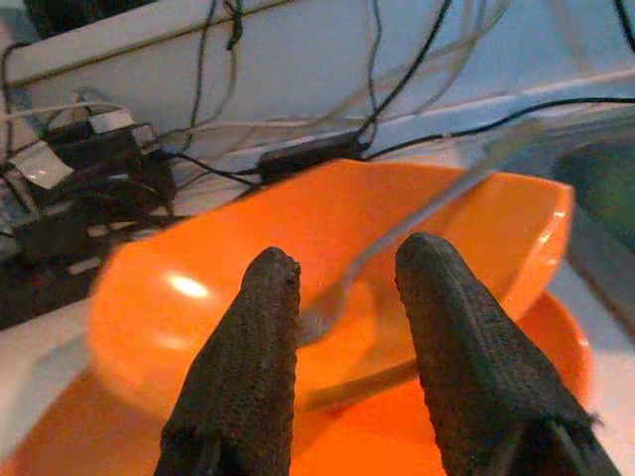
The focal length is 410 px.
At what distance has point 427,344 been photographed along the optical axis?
3.06 inches

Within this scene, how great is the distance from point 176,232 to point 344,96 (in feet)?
1.060

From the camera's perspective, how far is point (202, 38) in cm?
49.3

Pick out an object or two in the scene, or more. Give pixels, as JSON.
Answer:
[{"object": "bowl", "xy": [327, 249]}]

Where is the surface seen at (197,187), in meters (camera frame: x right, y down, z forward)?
(-0.170, -0.074, 0.560)

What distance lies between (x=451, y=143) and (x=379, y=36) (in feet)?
0.491

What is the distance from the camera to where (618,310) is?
17.6 centimetres

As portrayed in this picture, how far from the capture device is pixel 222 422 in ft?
0.183

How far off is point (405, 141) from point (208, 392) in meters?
0.478

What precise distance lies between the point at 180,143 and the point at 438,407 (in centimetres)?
56.2

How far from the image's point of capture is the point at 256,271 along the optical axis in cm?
9.3

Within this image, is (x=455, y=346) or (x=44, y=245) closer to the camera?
(x=455, y=346)

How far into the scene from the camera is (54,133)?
491 millimetres

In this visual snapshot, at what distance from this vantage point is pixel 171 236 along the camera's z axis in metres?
0.243

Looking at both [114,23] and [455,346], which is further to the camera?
[114,23]

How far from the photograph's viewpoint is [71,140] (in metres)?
0.486

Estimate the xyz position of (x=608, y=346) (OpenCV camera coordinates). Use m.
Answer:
(0.117, 0.043, 0.161)

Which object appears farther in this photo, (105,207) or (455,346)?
(105,207)
